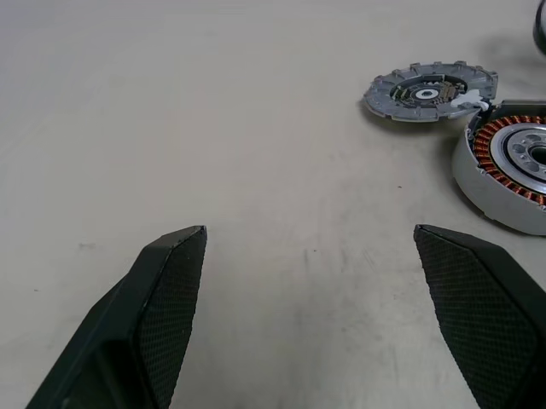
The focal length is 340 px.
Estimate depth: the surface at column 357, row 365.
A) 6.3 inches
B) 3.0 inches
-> A
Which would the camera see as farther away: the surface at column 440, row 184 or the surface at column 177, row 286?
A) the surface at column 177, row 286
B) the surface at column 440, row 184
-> B
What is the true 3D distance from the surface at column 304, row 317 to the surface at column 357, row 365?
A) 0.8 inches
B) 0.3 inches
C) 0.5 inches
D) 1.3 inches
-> D
